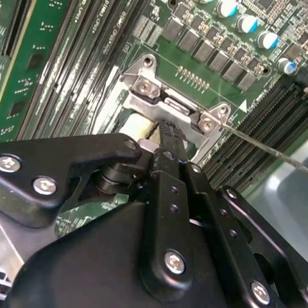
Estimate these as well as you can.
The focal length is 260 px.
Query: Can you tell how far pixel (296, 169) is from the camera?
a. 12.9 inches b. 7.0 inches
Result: b
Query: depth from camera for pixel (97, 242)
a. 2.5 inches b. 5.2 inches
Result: a
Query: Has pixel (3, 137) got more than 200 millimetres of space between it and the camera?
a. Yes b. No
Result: b
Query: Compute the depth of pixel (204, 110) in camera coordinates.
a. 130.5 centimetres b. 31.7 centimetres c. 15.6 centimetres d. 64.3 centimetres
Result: c
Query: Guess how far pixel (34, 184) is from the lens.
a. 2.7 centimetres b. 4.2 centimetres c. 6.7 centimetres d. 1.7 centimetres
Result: c
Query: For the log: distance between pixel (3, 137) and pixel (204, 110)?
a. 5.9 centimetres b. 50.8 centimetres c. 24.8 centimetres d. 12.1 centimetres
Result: d
